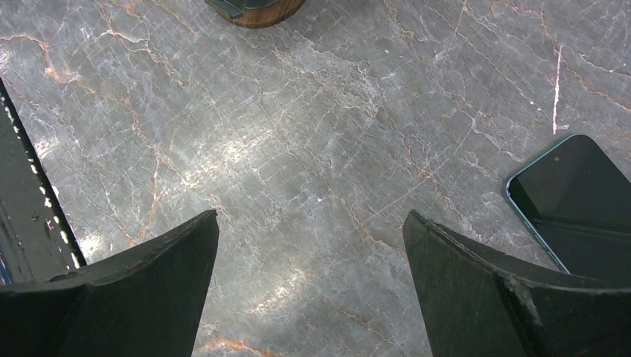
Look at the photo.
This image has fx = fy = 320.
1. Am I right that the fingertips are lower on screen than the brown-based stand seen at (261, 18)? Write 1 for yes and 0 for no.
1.
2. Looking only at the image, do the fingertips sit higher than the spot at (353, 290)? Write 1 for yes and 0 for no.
1.
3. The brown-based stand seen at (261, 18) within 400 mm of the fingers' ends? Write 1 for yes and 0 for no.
1
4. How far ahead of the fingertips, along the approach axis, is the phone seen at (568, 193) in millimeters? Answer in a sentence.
In the pointing direction, the distance still to close between the jaws and the phone seen at (568, 193) is 51 mm.
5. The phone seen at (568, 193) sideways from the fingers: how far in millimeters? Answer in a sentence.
The left/right displacement of the phone seen at (568, 193) relative to the tool tip is 179 mm to the right.
